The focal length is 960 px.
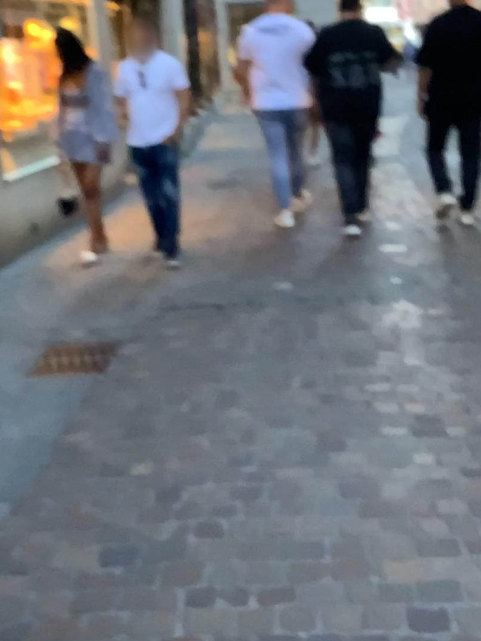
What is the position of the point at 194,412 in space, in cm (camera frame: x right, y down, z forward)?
(-17, 35, 369)

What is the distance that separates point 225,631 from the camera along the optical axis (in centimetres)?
231

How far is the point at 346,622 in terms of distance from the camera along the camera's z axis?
2.31 meters

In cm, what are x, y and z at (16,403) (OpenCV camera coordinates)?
(-92, 34, 397)

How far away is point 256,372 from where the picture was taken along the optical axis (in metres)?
4.04

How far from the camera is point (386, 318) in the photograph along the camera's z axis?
4.44m

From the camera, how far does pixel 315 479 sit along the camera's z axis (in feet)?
10.1

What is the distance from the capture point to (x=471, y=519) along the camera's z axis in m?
2.77

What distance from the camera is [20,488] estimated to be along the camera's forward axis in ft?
10.5

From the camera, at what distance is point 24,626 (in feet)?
7.91

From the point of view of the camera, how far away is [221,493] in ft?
9.91
